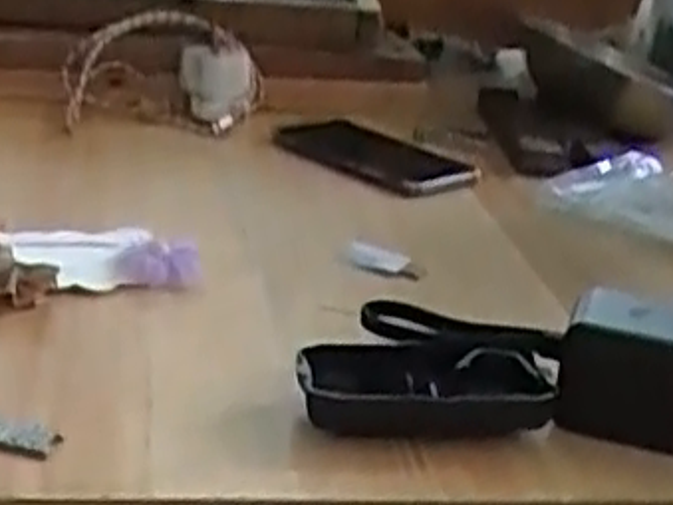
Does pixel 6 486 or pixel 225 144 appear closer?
pixel 6 486

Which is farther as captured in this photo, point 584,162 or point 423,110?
point 423,110

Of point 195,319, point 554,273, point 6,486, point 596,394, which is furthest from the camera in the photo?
point 554,273

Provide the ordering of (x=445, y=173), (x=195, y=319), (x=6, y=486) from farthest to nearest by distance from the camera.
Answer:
(x=445, y=173), (x=195, y=319), (x=6, y=486)

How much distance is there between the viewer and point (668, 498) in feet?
1.649

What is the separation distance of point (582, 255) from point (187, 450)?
1.224ft

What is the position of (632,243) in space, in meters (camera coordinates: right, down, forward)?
(0.200, -0.006, 0.815)

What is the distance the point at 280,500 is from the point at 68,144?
0.538 meters

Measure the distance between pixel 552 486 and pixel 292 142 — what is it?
483mm

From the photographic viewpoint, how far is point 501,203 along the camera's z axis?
2.701 ft

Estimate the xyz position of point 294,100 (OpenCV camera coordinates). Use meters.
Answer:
(-0.036, -0.130, 1.030)

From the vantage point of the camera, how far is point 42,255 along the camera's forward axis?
652 mm

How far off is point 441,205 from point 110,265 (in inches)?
10.81

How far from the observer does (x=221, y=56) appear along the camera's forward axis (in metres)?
0.935

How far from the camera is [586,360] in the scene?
0.529 m

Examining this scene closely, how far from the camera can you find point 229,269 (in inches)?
26.92

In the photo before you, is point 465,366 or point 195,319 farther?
point 195,319

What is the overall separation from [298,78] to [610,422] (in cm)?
54.5

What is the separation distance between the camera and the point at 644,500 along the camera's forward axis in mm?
499

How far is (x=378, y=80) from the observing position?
1079 millimetres

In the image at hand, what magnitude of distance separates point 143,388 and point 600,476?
0.703 ft

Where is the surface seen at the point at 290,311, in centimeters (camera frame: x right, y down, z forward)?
(-2.5, 3.2, 66.5)

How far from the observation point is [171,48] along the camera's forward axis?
3.141ft
